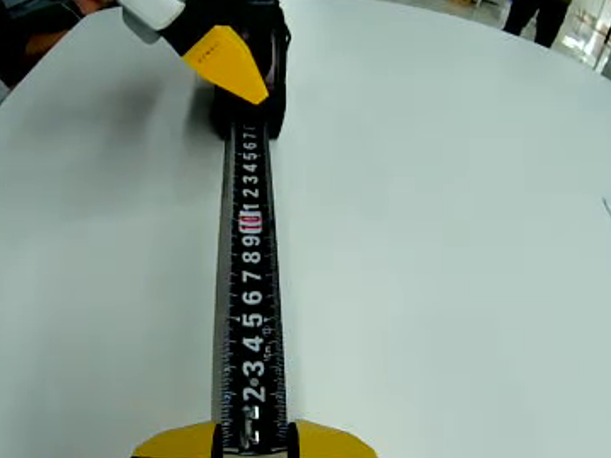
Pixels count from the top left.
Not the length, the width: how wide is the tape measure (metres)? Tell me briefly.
Probably around 0.023 m.

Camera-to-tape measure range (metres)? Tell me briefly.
It's about 0.134 m away.

